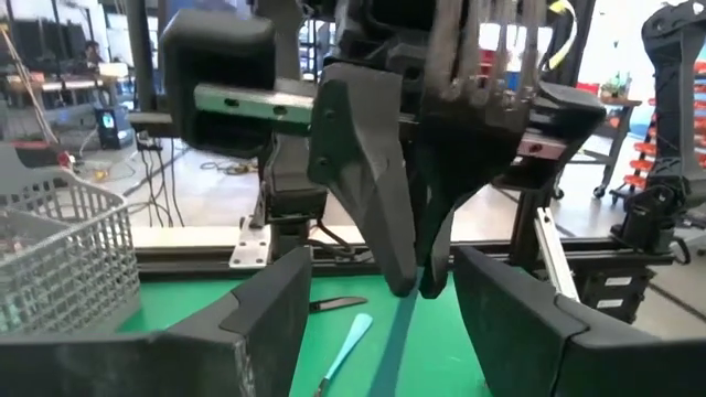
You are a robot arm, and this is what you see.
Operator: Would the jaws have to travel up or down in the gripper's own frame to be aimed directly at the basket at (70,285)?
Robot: down
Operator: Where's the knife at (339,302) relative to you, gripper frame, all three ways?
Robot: 3.3 centimeters left, 21.9 centimeters down and 28.6 centimeters forward
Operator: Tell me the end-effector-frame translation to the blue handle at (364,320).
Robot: 0.1 centimeters left, 22.1 centimeters down and 25.4 centimeters forward
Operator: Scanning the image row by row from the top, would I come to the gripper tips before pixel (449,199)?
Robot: no
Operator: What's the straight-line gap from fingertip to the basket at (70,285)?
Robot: approximately 35.7 centimeters
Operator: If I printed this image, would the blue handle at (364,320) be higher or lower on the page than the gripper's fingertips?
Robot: lower
